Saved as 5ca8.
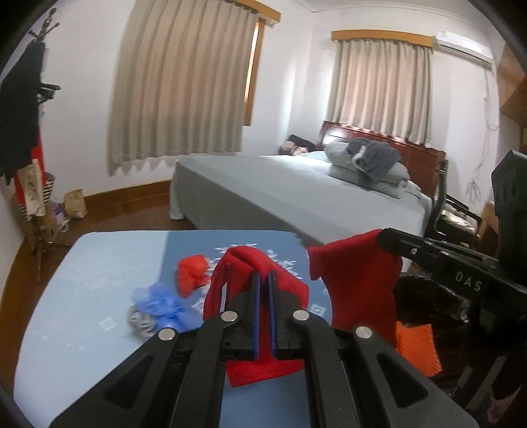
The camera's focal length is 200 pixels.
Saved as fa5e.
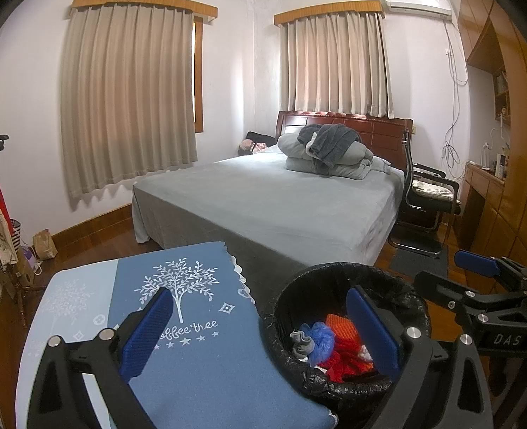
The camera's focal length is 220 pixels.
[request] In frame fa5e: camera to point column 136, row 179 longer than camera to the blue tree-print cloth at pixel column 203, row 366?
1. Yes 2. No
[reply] 1.
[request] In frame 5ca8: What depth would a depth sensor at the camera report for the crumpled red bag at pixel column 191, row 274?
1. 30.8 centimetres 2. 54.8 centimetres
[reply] 1.
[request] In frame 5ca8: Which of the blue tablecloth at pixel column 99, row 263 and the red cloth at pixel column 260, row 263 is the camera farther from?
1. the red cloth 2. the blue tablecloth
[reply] 2.
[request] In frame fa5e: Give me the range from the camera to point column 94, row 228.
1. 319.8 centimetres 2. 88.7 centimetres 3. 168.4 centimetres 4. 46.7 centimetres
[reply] 3.
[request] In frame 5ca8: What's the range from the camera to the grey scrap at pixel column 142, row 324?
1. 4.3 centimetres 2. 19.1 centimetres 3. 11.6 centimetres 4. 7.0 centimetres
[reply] 2.
